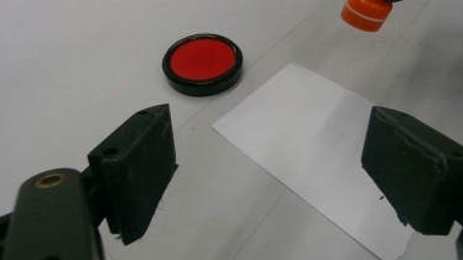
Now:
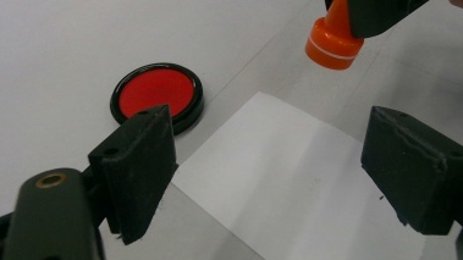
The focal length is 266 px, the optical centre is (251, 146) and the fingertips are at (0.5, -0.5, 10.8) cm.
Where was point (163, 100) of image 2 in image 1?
[207, 66]
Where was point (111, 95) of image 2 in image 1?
[163, 58]
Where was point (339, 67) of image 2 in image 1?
[369, 29]
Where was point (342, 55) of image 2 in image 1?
[373, 17]
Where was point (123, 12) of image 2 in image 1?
out of view
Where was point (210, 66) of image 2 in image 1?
[250, 39]
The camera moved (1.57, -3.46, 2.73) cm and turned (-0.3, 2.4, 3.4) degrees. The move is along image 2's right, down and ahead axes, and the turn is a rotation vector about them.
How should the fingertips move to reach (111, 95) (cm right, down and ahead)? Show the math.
Same point in image 1: (163, 58)
Lens distortion: small
With the camera's turn undone = (163, 58) rotated by (0.3, -2.4, -3.4) degrees = (145, 61)
Disparity in x = 145 - 111 = 34 px
Pixels from centre = 145 - 251 = -106 px
Depth = (focal length * move right - pixels from centre * move ahead) / disparity = (266 * 1.57 - (-106) * 2.73) / 34 = (417.62 - (-289.38)) / 34 = 707 / 34 = 20.8 cm
Right of the camera = (x - centre x) * depth / focal length = (111 - 251) * 20.8 / 266 = -10.9 cm
Down from the camera = (y - centre y) * depth / focal length = (95 - 146) * 20.8 / 266 = -4.0 cm
Offset = (right, down, depth) - fingertips = (-10.9, -4.0, 20.8) - (0.5, -0.5, 10.8) = (-11.4, -3.5, 10.0) cm
Would closing now pinch that exact spot? no
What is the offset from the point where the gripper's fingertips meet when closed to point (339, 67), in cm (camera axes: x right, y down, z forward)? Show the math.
Same point in image 1: (369, 29)
Lens distortion: small
With the camera's turn undone = (369, 29) rotated by (0.3, -2.4, -3.4) degrees = (349, 23)
Disparity in y = 23 - 67 = -44 px
Pixels from centre = 23 - 146 = -123 px
Depth = (focal length * move down - pixels from centre * move ahead) / disparity = (266 * (-3.46) - (-123) * 2.73) / (-44) = (-920.36 - (-335.79)) / (-44) = -584.57 / (-44) = 13.3 cm
Right of the camera = (x - centre x) * depth / focal length = (339 - 251) * 13.3 / 266 = 4.4 cm
Down from the camera = (y - centre y) * depth / focal length = (67 - 146) * 13.3 / 266 = -4.0 cm
Offset = (right, down, depth) - fingertips = (4.4, -4.0, 13.3) - (0.5, -0.5, 10.8) = (3.9, -3.5, 2.5) cm
Would closing now pinch that exact spot? no
